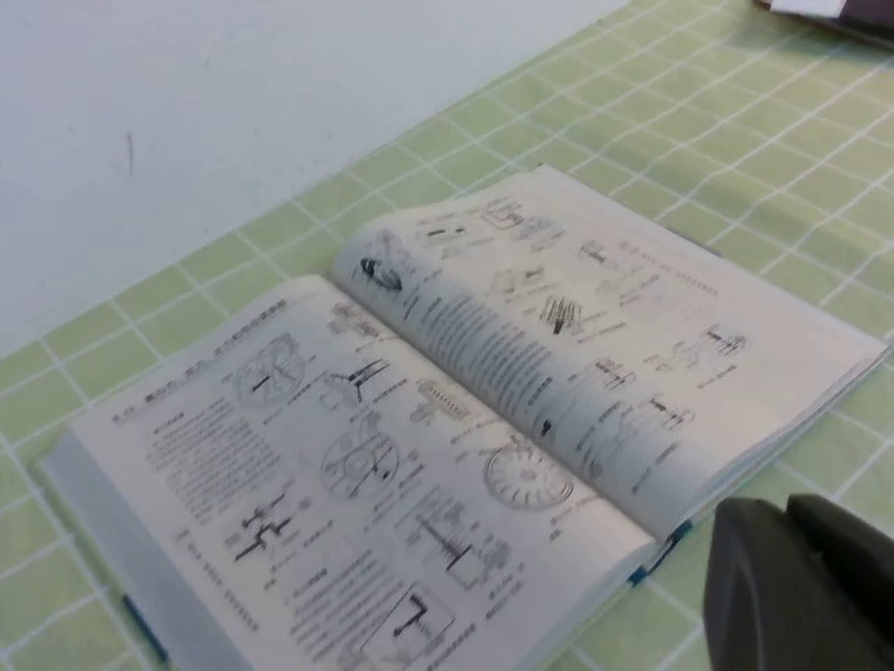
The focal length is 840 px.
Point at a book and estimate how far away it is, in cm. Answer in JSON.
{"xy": [451, 439], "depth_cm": 41.9}
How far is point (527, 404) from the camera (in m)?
0.44
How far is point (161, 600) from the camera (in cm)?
38.9
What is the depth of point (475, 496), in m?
0.39
